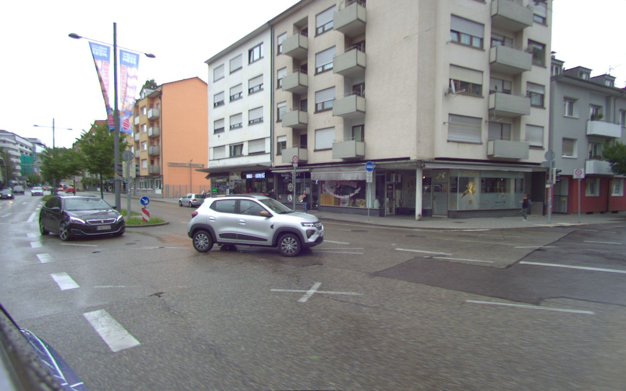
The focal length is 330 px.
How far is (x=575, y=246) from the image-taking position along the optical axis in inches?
407

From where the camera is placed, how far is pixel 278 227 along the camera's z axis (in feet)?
26.1

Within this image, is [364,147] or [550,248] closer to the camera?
[550,248]

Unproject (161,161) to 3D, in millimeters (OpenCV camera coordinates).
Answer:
(-22840, -5071, 50845)

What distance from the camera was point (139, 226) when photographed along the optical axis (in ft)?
48.2

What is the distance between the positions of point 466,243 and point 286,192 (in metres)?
20.9

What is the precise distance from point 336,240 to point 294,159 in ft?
47.5

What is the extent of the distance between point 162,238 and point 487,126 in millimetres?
19751

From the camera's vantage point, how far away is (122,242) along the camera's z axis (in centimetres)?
1061

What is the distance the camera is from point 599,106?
2718 cm

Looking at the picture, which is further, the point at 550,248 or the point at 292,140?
the point at 292,140

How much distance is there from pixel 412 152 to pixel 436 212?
188 inches

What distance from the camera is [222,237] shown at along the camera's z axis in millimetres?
8364

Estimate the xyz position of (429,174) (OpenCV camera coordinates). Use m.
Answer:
(8.18, -1.30, 21.93)

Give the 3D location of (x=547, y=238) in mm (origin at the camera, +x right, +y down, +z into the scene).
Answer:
(9106, 1648, 12395)

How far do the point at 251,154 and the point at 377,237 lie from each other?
73.7 feet

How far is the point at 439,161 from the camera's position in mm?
18821

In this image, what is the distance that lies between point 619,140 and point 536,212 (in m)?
11.1

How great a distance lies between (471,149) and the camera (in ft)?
66.0

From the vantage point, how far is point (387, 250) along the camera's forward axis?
9.21 m

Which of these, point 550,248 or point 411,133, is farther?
point 411,133

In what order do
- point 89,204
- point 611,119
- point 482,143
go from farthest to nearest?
point 611,119 → point 482,143 → point 89,204

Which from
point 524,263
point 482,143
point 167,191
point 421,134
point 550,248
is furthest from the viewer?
point 167,191
